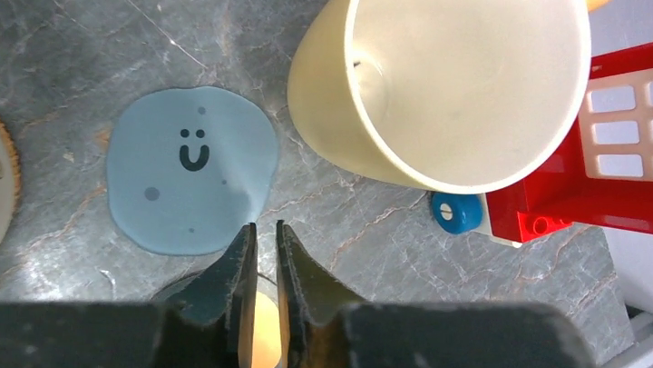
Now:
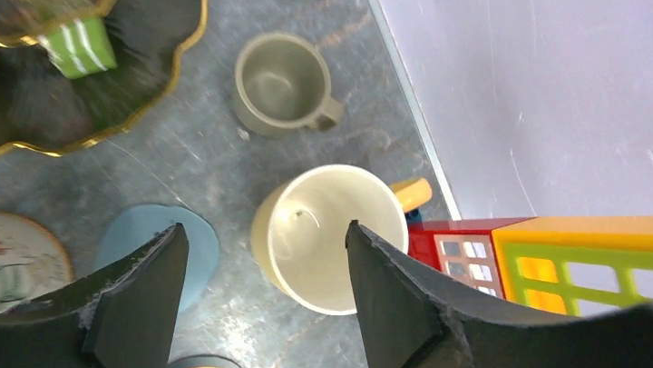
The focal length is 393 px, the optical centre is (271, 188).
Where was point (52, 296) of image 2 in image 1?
on the gripper
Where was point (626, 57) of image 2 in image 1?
out of view
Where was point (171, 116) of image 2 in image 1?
out of view
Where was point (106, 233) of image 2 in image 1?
[64, 94]
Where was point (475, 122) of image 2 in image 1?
out of view
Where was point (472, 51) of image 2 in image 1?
out of view
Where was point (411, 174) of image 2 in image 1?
hidden
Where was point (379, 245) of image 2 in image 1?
on the gripper
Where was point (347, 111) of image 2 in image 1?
out of view
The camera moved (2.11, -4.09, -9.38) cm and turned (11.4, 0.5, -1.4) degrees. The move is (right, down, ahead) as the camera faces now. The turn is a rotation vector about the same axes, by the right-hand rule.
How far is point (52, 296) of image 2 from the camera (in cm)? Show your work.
In image 1: it moves with the camera, so can't triangulate
Depth by eye ≈ 8.2 cm
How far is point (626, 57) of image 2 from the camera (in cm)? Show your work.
In image 1: out of view, so can't triangulate
Depth by eye ≈ 22.6 cm
